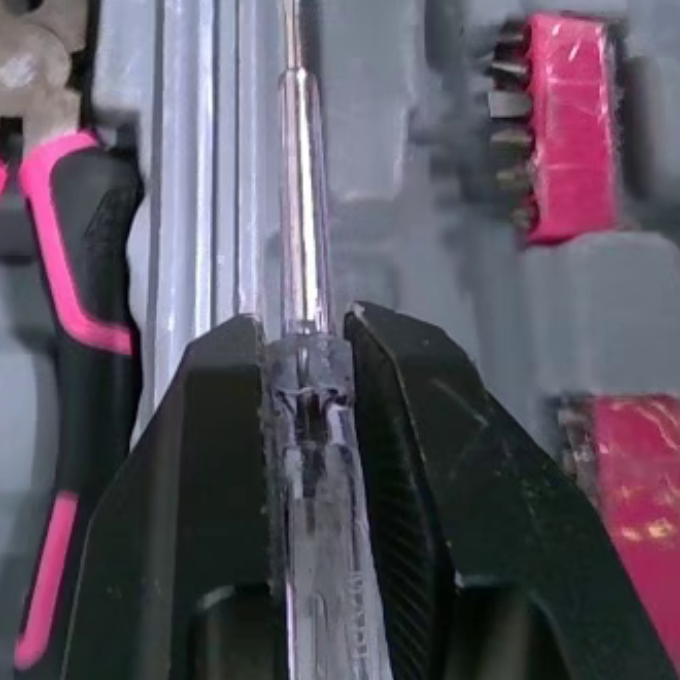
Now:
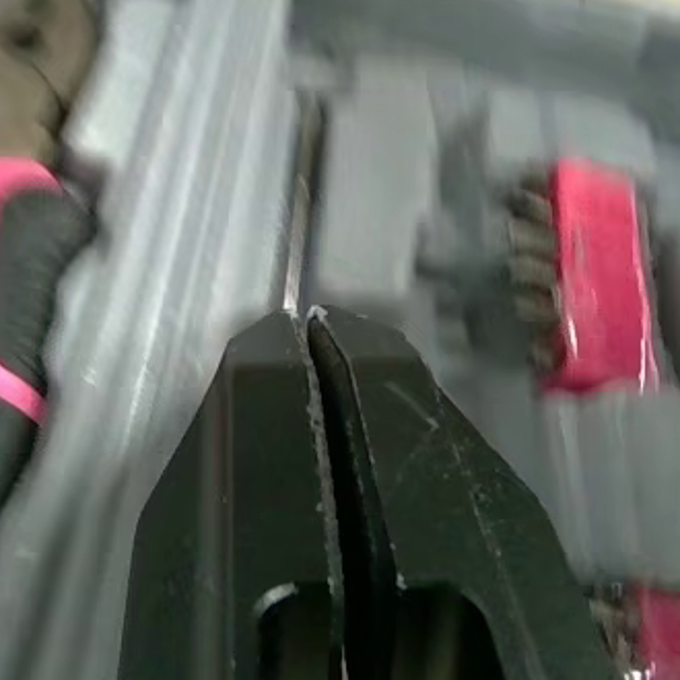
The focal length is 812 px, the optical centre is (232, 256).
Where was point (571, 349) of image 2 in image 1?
[544, 212]
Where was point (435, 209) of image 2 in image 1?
[422, 80]
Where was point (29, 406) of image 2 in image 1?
[130, 352]
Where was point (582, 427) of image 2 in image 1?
[553, 277]
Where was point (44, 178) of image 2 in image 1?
[87, 146]
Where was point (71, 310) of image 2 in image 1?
[139, 265]
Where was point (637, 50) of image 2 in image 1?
out of view
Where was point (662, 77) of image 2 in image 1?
out of view
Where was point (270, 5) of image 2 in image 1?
out of view
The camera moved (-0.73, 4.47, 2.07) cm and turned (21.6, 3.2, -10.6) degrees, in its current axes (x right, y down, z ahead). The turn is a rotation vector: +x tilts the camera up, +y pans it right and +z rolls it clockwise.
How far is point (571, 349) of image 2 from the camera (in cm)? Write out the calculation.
Same point in image 1: (544, 212)
Lens distortion: small
Corrected for the turn = (544, 212) rotated by (-21.6, -3.2, 10.6) degrees = (485, 582)
Disparity in y = 582 - 349 = 233 px
Pixels from centre = 582 - 256 = 326 px
Depth = (focal length * move down - pixels from centre * move ahead) / disparity = (812 * 4.47 - 326 * 2.07) / 233 = (3629.64 - 674.82) / 233 = 2954.82 / 233 = 12.7 cm
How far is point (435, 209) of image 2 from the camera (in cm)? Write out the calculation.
Same point in image 1: (422, 80)
Lens distortion: small
Corrected for the turn = (422, 80) rotated by (-21.6, -3.2, 10.6) degrees = (374, 422)
Disparity in y = 422 - 209 = 213 px
Pixels from centre = 422 - 256 = 166 px
Depth = (focal length * move down - pixels from centre * move ahead) / disparity = (812 * 4.47 - 166 * 2.07) / 213 = (3629.64 - 343.62) / 213 = 3286.02 / 213 = 15.4 cm
